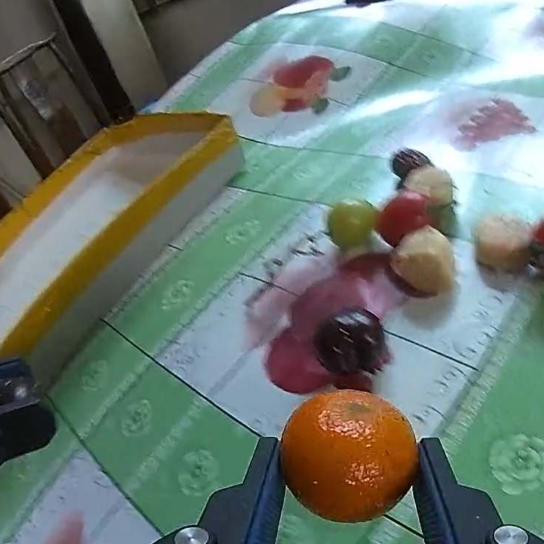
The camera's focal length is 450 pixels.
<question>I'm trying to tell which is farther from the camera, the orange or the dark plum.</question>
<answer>dark plum</answer>
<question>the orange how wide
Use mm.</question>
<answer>34</answer>
